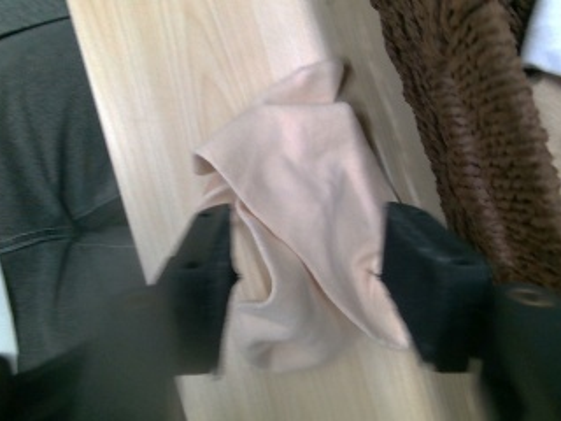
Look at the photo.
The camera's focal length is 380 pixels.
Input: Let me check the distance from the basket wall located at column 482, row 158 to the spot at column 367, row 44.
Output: 11.6 centimeters
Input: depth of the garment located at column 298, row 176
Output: 20.6 centimeters
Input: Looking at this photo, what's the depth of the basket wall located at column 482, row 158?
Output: 12.1 centimeters
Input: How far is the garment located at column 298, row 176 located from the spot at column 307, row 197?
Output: 1.2 centimeters
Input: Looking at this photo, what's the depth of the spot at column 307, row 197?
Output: 20.6 centimeters
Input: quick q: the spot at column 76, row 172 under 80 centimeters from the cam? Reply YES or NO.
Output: YES
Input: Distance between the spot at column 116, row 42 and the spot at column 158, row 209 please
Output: 10.5 centimeters
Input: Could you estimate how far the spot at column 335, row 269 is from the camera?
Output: 20.3 centimeters
